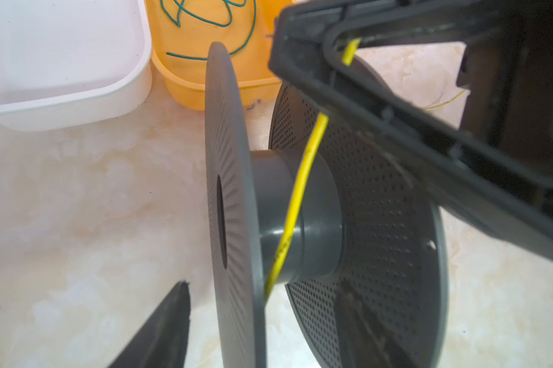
Does the left side of the frame lie nearer to the white tub located at (34, 44) than the right side does?
Answer:
Yes.
If the robot turned its wrist camera as little as possible so that the grey perforated spool located at (393, 261) just slipped out of view, would it turn left or right?
Answer:
Left.
